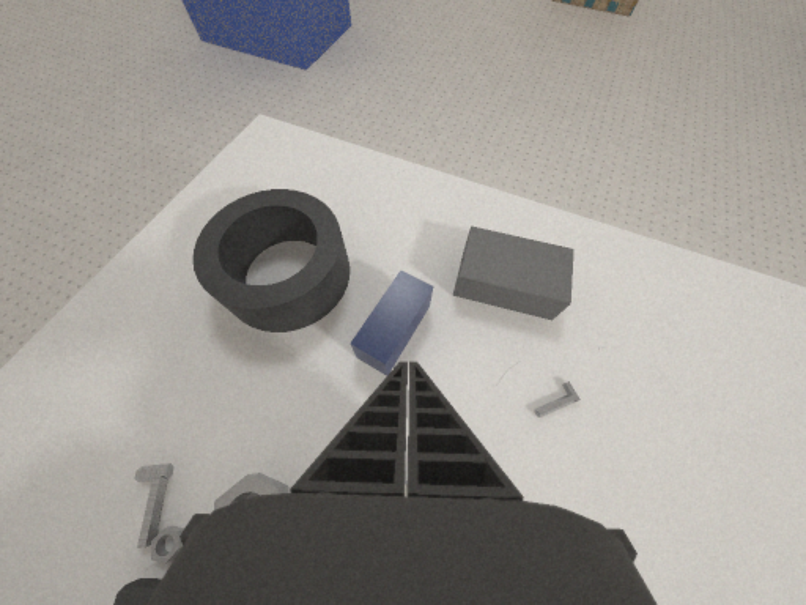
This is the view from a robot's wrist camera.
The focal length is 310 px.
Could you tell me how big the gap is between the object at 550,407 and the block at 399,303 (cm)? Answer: 11 cm.
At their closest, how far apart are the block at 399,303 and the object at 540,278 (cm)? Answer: 2 cm.
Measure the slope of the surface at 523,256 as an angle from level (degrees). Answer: 0°.
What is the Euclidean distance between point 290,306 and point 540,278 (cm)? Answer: 19 cm.
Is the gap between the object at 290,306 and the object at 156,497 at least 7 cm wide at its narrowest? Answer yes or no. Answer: Yes.
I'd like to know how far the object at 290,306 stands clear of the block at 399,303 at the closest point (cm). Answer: 4 cm.
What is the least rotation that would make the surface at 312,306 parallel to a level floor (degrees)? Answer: 90°.
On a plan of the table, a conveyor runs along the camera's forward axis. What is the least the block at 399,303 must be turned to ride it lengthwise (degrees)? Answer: 30°.
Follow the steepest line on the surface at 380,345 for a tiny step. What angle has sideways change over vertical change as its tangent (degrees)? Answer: 90°.
